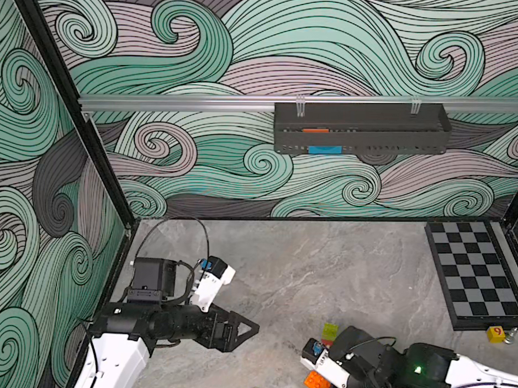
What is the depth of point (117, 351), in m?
0.497
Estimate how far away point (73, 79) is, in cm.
93.6
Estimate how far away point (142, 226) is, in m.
1.221
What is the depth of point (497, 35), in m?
0.867
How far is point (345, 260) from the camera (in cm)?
114.1
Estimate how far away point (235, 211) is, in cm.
124.1
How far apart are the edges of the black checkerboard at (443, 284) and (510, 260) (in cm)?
20.3
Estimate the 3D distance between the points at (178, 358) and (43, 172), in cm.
51.0
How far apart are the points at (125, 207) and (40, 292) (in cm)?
41.8
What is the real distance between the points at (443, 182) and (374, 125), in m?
0.338
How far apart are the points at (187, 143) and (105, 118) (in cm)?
20.5
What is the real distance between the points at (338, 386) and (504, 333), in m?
0.516
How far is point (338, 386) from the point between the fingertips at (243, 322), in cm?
21.6
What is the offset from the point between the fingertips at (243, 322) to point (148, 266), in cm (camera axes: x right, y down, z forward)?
-11.8, -11.2, -15.7
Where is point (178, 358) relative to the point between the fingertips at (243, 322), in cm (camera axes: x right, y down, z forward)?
-18.1, 11.8, 19.2
